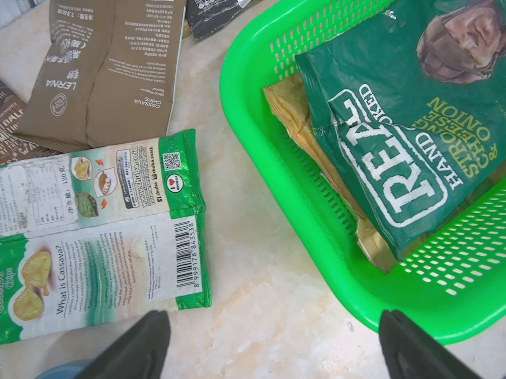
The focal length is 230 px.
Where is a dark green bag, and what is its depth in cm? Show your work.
Pixel: (433, 86)
Endpoints: (383, 12), (488, 175)
Size in pixels = √((488 − 383)² + (175 − 12)²) = 194 px
Actual size ≈ 17.5 cm
Distance from the camera = focal length × actual size ÷ size in pixels = 230 × 17.5 ÷ 194 = 20.7 cm
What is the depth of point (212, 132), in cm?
27.6
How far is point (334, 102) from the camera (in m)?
0.205
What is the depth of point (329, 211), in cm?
24.0
